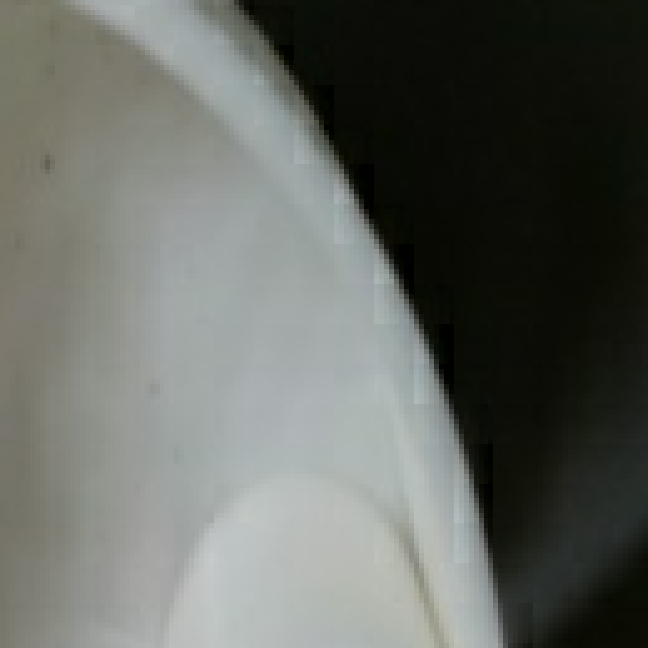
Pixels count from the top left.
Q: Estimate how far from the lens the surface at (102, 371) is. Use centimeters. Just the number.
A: 8.2
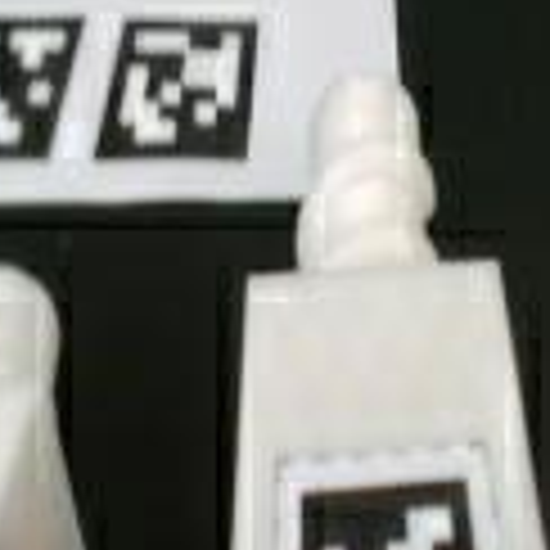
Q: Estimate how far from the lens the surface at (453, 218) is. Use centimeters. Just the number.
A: 21.1
